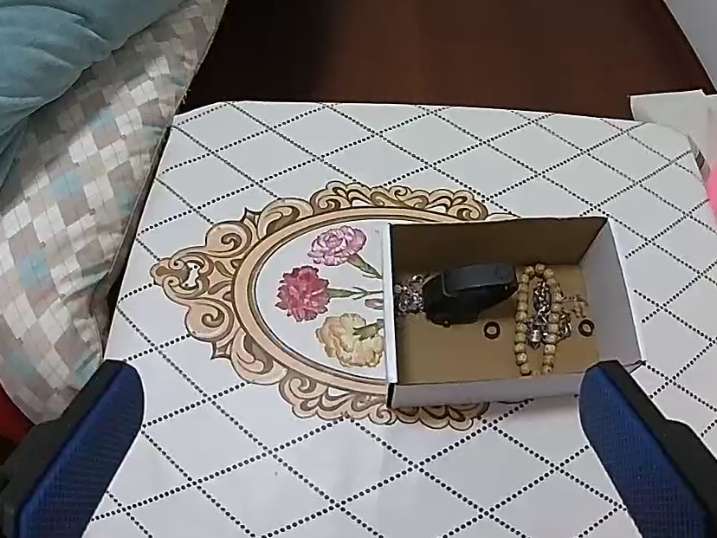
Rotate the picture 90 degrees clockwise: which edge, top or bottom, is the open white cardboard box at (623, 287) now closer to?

bottom

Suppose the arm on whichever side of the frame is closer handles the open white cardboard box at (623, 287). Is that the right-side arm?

yes

